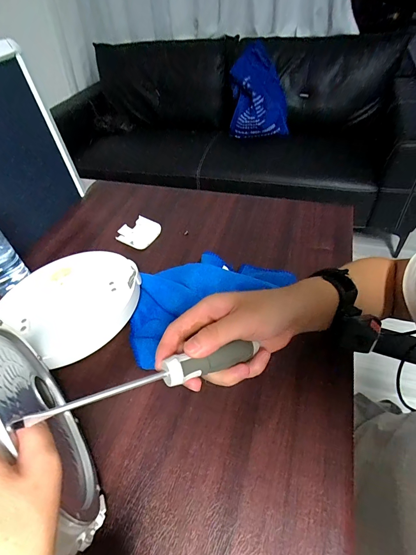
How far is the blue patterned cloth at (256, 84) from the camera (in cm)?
143.9
